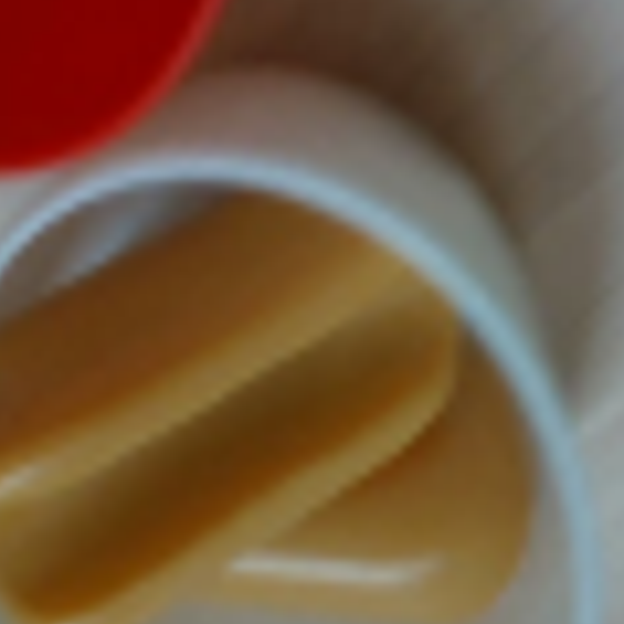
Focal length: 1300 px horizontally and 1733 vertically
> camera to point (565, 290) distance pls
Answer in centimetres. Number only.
24
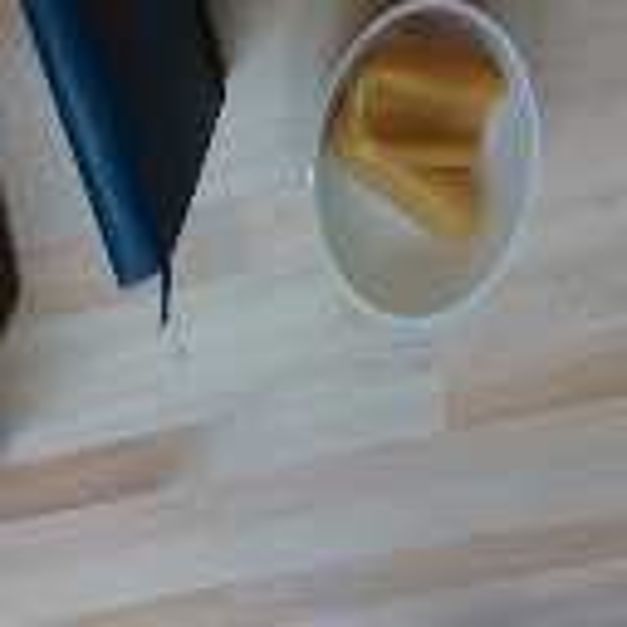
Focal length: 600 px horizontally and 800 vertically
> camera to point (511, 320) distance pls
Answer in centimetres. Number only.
37
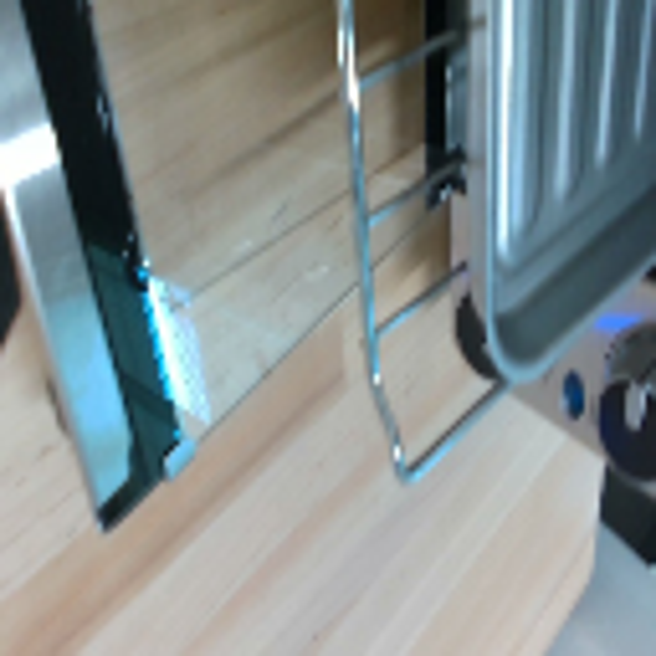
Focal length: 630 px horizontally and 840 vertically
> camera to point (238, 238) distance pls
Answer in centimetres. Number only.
24
